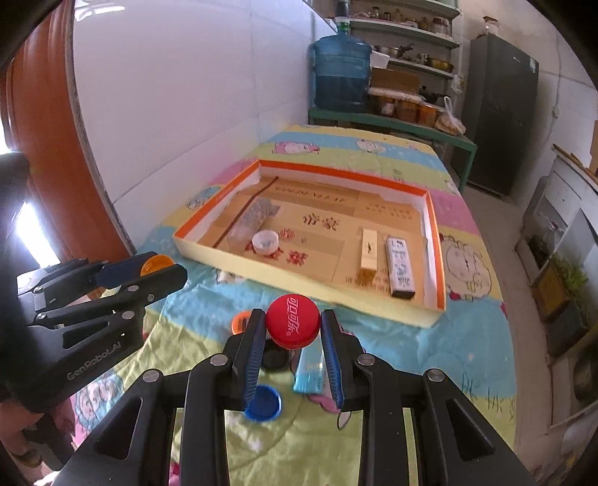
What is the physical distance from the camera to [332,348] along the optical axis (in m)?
0.088

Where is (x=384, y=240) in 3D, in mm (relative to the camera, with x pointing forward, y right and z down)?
(274, 112, -19)

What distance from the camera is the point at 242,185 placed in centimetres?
36.2

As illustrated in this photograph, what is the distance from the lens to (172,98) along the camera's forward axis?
26.4 centimetres

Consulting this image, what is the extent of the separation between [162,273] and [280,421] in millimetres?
137

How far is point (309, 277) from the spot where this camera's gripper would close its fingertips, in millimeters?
74

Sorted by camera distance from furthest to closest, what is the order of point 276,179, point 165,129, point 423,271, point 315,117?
1. point 315,117
2. point 276,179
3. point 165,129
4. point 423,271

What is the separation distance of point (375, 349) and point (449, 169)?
2262 millimetres

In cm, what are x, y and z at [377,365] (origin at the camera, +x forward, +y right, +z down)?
(7.3, 3.0, 4.0)

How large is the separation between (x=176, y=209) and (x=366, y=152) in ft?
1.476

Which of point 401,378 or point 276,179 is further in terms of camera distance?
point 276,179

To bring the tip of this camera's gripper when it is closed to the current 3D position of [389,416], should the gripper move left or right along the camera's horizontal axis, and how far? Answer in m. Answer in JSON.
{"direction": "right", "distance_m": 0.025}

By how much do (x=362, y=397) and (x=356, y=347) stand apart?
0.088 feet

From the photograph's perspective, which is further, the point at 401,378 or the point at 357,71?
the point at 357,71

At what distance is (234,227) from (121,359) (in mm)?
211

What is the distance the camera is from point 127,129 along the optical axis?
0.697 ft

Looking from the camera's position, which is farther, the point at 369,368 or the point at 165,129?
the point at 165,129

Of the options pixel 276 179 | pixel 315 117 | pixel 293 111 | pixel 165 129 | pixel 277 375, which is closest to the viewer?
pixel 277 375

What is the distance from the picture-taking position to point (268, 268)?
0.212 meters

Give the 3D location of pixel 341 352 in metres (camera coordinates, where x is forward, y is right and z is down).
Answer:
(0.085, 0.018, 0.038)

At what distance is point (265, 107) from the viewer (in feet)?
1.800

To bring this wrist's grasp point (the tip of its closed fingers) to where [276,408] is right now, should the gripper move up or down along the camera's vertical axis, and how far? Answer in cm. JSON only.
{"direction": "down", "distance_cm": 7.7}

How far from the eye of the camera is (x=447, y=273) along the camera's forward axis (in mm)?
240

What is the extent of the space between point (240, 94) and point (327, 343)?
21.44 inches

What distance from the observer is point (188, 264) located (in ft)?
0.839

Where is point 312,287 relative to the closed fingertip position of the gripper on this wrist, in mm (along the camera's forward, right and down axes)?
(78, 14, -8)

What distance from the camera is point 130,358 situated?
170 millimetres
